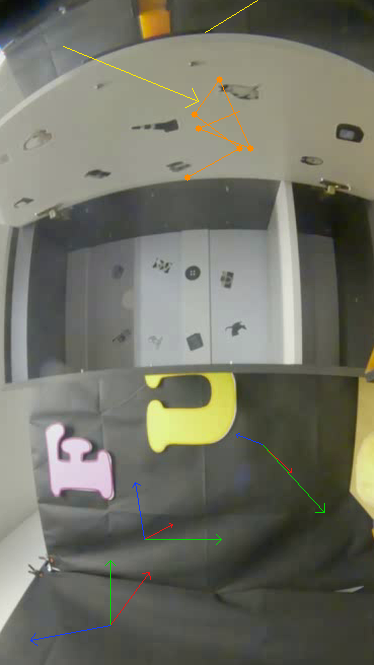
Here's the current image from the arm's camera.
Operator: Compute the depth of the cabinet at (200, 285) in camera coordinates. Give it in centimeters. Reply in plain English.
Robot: Close to 93.9 cm.
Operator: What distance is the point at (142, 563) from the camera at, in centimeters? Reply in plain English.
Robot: I'd say 98.7 cm.
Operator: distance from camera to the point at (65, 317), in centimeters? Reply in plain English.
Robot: 102.2 cm from the camera.
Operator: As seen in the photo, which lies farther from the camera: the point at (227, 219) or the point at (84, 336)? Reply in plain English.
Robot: The point at (84, 336).
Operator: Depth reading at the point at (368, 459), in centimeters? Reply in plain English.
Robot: Approximately 60.3 cm.
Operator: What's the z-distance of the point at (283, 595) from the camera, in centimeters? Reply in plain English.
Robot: It's 78.8 cm away.
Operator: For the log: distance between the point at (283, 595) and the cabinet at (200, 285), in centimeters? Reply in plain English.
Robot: Best guess: 107.8 cm.
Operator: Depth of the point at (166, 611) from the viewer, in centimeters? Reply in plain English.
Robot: Depth: 81.6 cm.
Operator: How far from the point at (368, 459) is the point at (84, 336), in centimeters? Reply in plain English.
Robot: 98.8 cm
